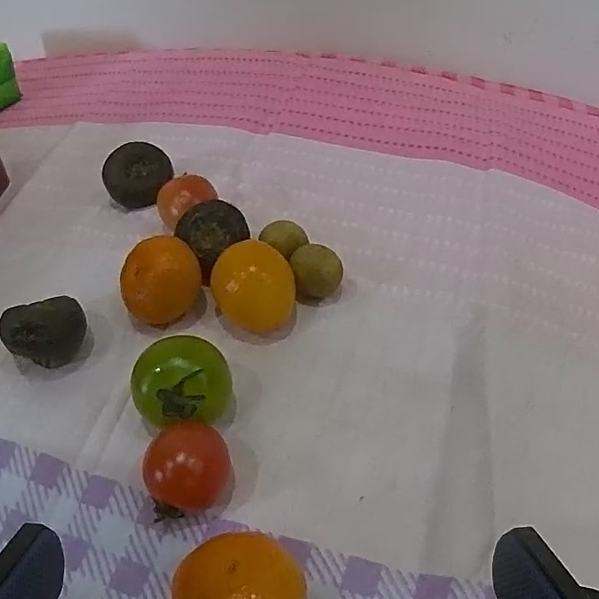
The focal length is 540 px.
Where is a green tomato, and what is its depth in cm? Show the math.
Pixel: (179, 378)
Endpoints: (131, 381), (230, 377)
Size in pixels = sqrt((230 - 131)^2 + (381 - 377)^2) = 99 px
Actual size: about 3.6 cm
Distance from the camera = focal length * actual size / size in pixels = 540 * 3.6 / 99 = 19.6 cm
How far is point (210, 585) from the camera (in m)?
0.146
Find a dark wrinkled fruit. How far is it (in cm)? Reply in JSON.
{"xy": [44, 331], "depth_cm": 20.9}
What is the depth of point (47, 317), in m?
0.212
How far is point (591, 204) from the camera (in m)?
0.287
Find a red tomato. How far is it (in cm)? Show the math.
Pixel: (188, 460)
Endpoints: (182, 422), (190, 511)
Size in pixels = sqrt((190 - 182)^2 + (511 - 422)^2) = 89 px
Actual size: about 3.0 cm
Distance from the camera = focal length * actual size / size in pixels = 540 * 3.0 / 89 = 18.2 cm
